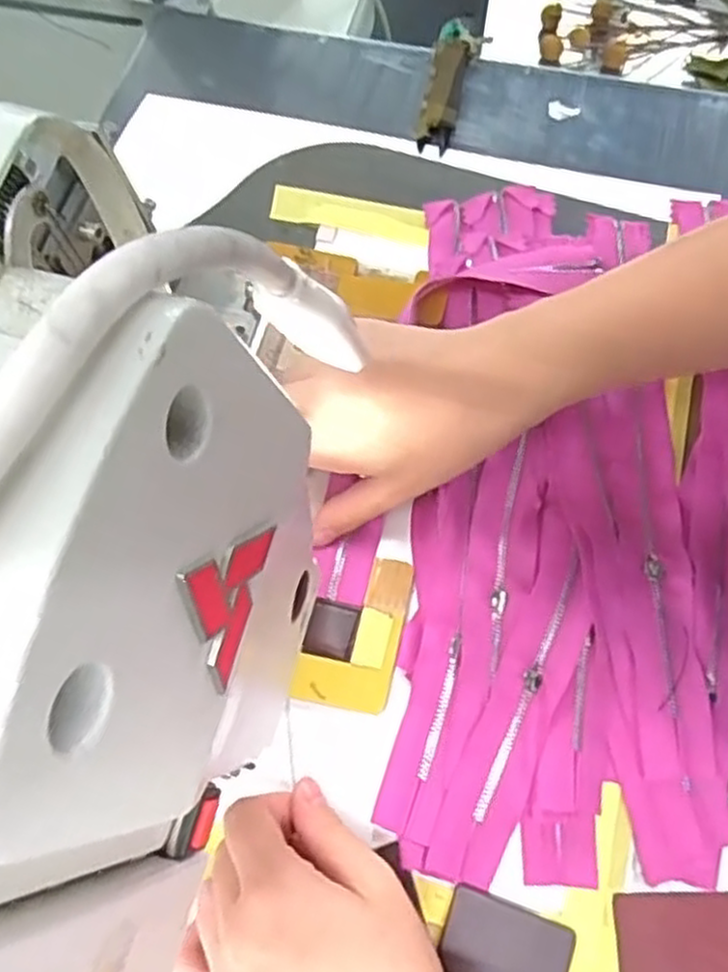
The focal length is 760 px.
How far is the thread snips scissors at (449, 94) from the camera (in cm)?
47.8
